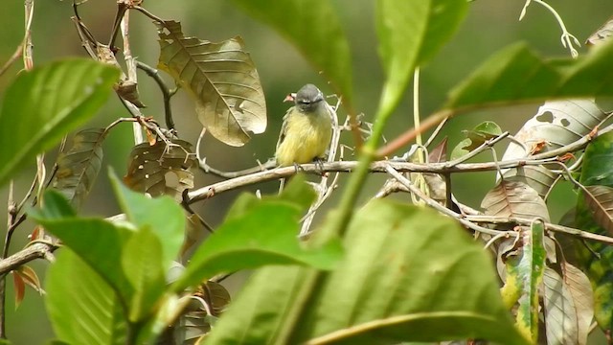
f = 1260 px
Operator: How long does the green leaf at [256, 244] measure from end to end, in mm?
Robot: Roughly 100 mm
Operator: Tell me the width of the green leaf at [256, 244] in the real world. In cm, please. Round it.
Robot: Roughly 4 cm
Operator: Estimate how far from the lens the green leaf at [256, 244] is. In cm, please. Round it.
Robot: Roughly 76 cm
